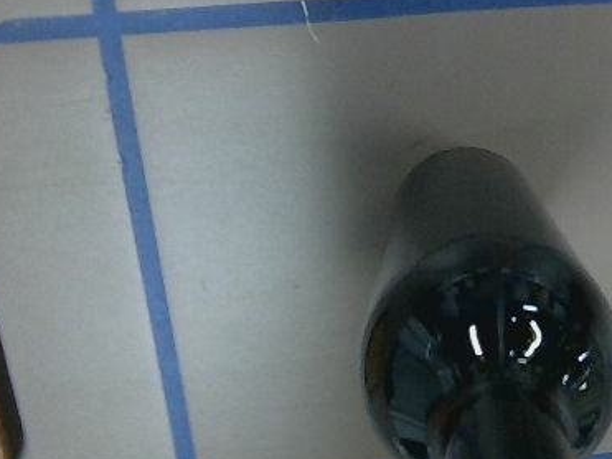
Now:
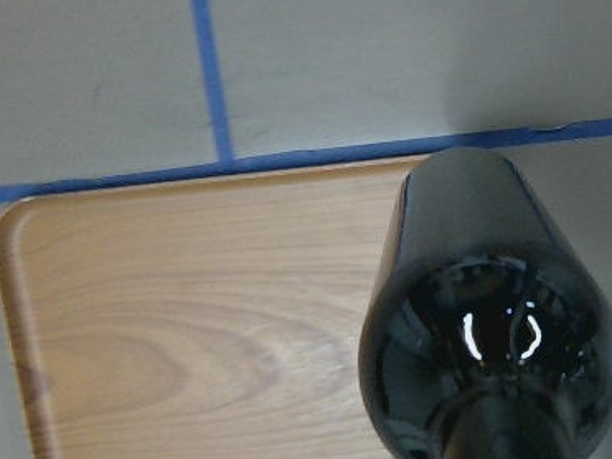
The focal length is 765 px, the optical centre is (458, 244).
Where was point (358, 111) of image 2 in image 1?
out of view
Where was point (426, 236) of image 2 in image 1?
moved
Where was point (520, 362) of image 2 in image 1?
moved
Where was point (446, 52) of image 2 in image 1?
out of view
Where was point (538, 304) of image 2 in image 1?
moved
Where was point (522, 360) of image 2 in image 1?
moved
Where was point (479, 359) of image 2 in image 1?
moved
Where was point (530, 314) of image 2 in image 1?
moved
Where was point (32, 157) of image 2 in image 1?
out of view
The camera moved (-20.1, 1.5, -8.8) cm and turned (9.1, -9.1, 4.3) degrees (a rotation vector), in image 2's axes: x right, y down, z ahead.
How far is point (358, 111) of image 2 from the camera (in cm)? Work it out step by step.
Same point in image 1: out of view, so can't triangulate
Depth by eye ≈ 44.7 cm
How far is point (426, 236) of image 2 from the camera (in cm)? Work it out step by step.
Same point in image 1: it moved, so can't triangulate
Depth by eye ≈ 21.1 cm
